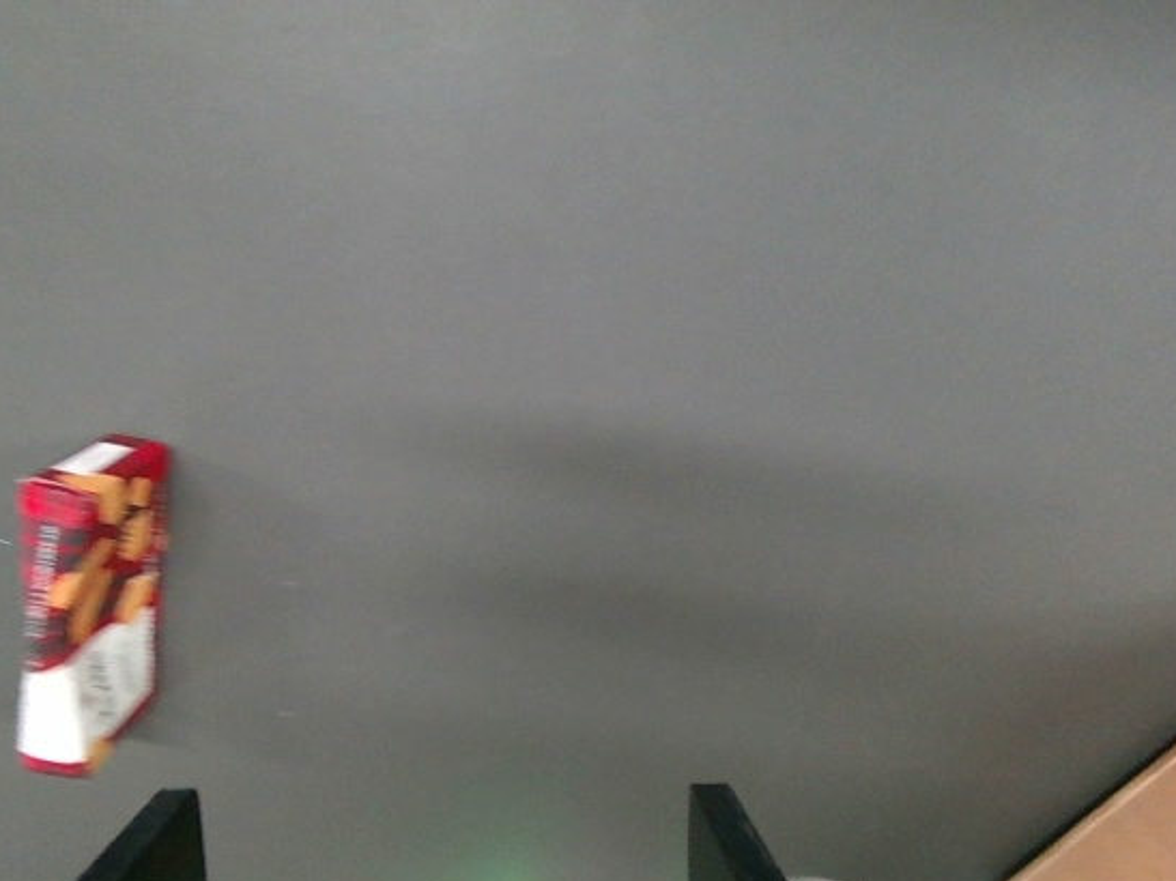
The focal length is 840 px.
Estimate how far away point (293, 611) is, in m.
0.613
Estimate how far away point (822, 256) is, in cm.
50.4
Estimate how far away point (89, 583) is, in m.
0.515
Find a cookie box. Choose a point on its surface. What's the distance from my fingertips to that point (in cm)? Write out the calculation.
Where the fingertips would meet: at (438, 793), depth ≈ 16.3 cm
Cookie box: at (89, 600), depth ≈ 52.2 cm
Forward = object depth − fingertip depth = 52.2 − 16.3 = 35.9 cm
Right of the fingertips ≈ -24.7 cm
Down from the fingertips ≈ -0.6 cm
Distance = √(forward² + right² + down²) = √(35.9² + (-24.7)² + (-0.6)²) = 43.6 cm
